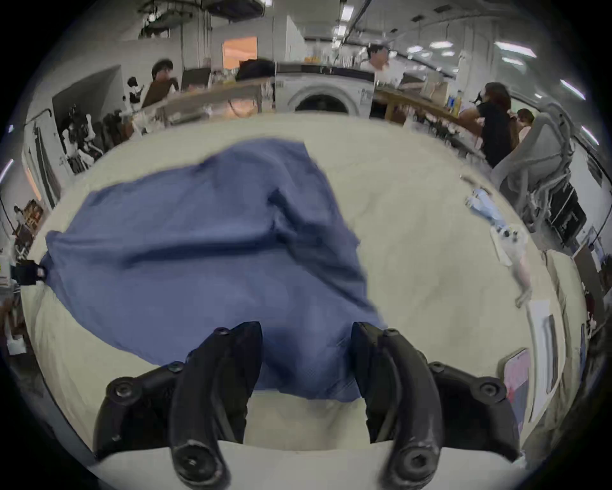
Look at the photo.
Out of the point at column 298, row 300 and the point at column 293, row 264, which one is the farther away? the point at column 293, row 264
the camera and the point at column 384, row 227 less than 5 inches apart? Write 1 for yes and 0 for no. 0
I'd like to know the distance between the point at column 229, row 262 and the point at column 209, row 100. about 46 inches
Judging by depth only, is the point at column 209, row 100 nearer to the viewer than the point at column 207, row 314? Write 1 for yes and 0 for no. 0
